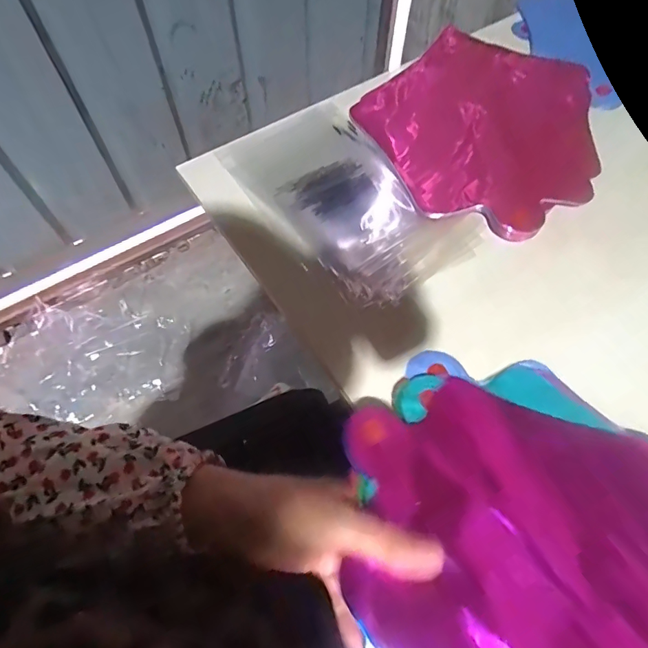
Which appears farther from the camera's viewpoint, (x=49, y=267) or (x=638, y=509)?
(x=49, y=267)

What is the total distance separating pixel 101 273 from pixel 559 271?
1.312 meters

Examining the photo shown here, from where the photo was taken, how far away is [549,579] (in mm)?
262

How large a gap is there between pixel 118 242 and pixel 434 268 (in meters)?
1.202

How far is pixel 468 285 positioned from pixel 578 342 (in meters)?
0.095

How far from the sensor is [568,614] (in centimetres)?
25.1

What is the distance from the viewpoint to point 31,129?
98.6 centimetres

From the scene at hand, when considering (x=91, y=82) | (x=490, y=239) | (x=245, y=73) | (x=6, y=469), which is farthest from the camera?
(x=245, y=73)

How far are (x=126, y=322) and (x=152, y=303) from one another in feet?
0.388

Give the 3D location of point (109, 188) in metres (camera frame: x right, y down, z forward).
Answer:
(-0.595, -0.375, 1.221)

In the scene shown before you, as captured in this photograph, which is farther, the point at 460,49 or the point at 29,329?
the point at 29,329

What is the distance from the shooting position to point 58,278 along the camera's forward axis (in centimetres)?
127.8

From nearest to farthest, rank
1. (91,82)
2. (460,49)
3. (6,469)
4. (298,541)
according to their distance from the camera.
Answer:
(298,541)
(6,469)
(460,49)
(91,82)

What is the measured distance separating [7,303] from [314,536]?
1.329 meters

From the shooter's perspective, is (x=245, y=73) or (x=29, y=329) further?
(x=245, y=73)

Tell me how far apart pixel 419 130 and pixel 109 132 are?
3.539ft

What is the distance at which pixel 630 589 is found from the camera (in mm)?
255

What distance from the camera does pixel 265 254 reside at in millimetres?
380

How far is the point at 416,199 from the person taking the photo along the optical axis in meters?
0.403

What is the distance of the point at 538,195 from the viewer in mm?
396

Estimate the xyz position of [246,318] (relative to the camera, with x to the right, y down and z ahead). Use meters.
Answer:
(-0.228, -0.015, 1.299)

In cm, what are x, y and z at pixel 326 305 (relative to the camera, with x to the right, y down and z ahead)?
(0.2, -1.7, 38.7)

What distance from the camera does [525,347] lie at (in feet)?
1.121
